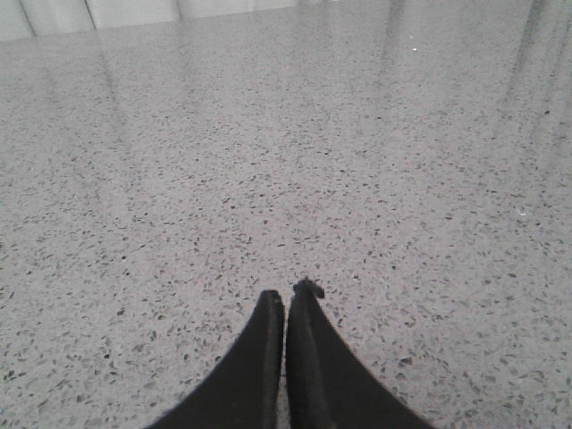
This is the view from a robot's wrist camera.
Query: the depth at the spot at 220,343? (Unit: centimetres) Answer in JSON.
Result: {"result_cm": 16.1}
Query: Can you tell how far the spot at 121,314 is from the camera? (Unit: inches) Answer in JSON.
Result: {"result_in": 6.9}
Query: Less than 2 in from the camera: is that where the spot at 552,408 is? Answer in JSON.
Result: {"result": false}
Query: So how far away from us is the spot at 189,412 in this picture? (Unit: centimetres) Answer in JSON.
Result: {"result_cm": 6.3}
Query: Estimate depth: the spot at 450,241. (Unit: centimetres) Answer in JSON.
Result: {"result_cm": 19.6}
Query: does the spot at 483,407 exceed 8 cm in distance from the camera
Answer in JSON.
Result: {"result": true}
